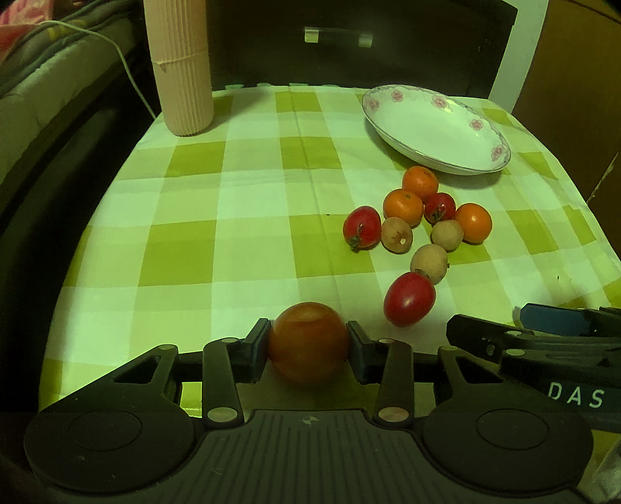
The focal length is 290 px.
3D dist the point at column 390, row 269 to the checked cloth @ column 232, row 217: 12.5 centimeters.
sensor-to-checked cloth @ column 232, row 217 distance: 21.9 centimeters.
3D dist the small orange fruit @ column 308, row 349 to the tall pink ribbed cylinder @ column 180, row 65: 26.7 centimeters.
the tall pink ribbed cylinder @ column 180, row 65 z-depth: 20.7 centimeters.
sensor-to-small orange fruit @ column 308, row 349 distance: 12.5 centimeters.
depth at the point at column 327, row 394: 15.2 centimeters.
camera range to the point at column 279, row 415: 6.1 centimeters.
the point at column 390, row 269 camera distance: 20.5 centimeters.
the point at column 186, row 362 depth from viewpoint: 9.5 centimeters.
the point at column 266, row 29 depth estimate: 29.0 centimeters.
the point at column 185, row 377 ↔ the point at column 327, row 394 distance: 8.6 centimeters.
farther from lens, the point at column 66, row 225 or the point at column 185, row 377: The point at column 66, row 225.
